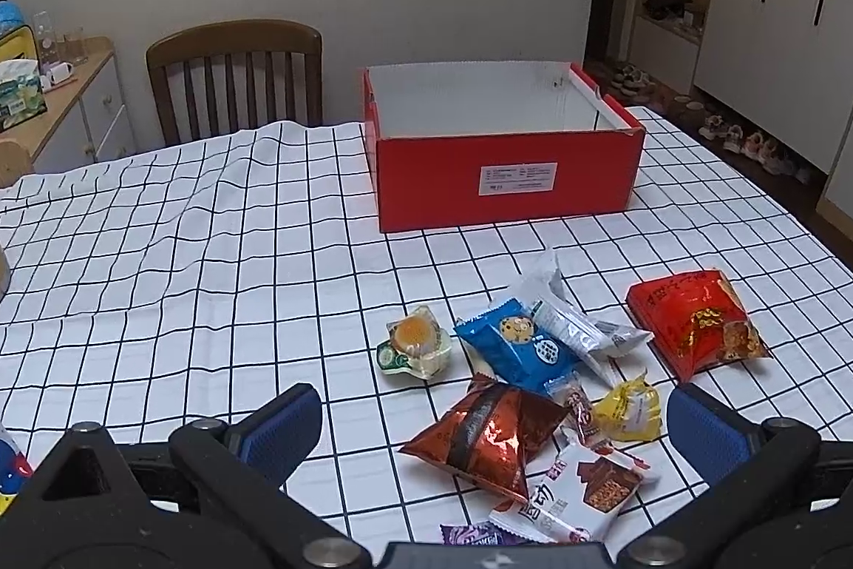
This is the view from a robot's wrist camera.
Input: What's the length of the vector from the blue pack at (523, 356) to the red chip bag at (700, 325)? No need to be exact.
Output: 146 mm
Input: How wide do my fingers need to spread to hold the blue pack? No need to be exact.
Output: 46 mm
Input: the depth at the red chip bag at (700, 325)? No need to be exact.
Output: 419 mm
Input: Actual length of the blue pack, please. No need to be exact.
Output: 71 mm
